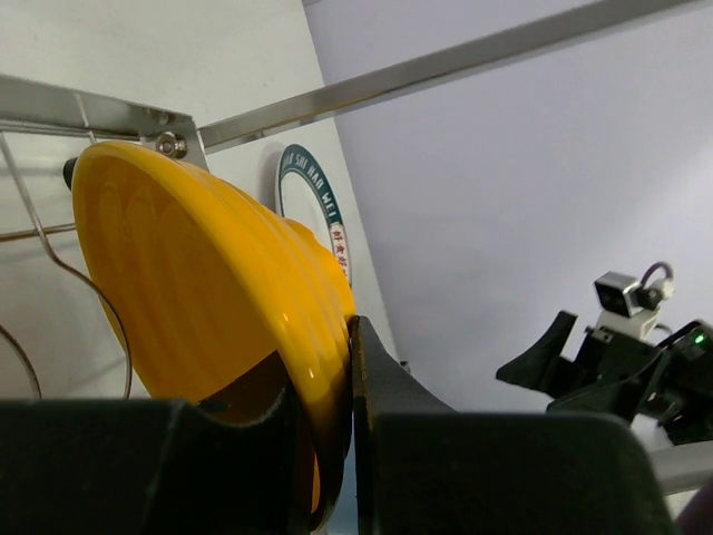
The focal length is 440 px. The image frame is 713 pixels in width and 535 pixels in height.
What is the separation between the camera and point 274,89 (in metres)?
0.523

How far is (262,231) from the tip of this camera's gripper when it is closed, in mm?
55

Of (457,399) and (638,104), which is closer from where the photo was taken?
(638,104)

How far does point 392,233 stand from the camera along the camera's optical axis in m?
0.849

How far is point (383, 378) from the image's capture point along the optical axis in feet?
0.296

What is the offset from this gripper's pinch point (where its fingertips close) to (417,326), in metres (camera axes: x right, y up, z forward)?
(0.132, -0.095, 0.733)

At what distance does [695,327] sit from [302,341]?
531 millimetres

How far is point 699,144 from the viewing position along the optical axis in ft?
2.350

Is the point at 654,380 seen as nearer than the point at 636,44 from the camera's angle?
Yes

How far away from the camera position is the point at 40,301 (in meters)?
0.190

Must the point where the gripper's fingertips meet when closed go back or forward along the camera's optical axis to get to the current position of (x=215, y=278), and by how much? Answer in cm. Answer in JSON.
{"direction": "forward", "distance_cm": 1.9}

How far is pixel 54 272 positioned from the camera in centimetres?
19.8

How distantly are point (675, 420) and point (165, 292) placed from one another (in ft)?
1.837

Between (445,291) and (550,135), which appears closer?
(550,135)

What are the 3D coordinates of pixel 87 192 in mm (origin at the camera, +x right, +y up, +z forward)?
(-92, 27, 148)

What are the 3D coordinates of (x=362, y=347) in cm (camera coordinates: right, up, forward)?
(0.2, -1.9, 10.9)

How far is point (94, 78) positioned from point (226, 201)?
0.694 feet

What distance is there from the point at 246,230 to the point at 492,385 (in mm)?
872

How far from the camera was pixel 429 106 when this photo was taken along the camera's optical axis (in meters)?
0.786

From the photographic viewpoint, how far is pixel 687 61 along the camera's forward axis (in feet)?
2.277

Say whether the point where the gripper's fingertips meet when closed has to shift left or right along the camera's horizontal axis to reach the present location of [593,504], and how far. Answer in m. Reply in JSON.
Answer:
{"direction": "right", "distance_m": 0.023}

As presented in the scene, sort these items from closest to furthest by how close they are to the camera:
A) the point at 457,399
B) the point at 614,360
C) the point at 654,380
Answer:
the point at 654,380 < the point at 614,360 < the point at 457,399

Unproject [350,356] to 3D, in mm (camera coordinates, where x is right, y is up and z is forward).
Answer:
(-1, -22, 113)

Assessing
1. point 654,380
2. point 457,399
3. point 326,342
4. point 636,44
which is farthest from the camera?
point 457,399

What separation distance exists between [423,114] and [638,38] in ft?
1.180

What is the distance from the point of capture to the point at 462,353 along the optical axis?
87.7 cm

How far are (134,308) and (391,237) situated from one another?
2.302 feet
